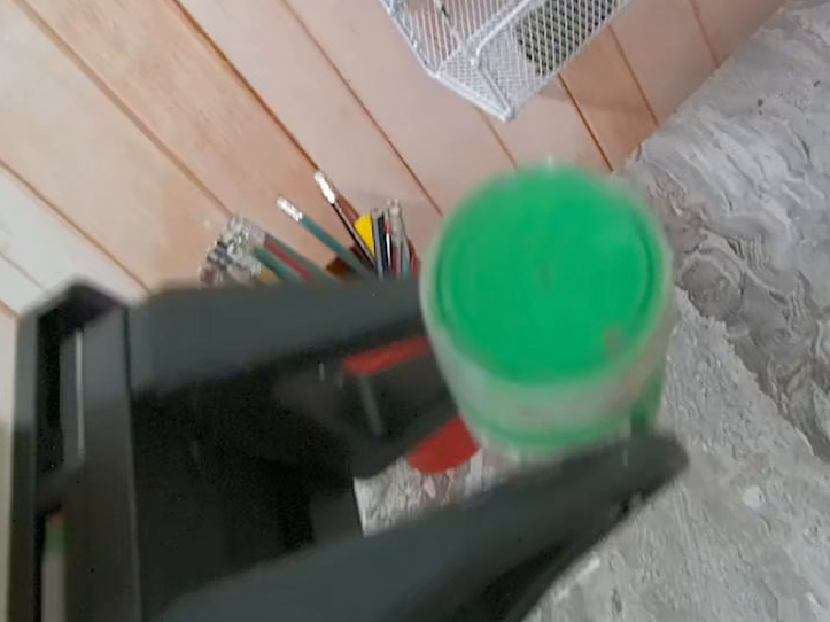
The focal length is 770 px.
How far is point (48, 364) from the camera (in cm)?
13.7
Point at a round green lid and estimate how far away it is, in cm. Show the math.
Location: (550, 267)
Endpoints: (433, 275), (667, 275)
Span in pixels = 667 - 433 = 234 px
Physical span: about 3.1 cm
Distance = focal length * physical span / span in pixels = 770 * 3.1 / 234 = 10.2 cm
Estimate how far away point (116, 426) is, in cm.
12.3
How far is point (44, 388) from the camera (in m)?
0.133
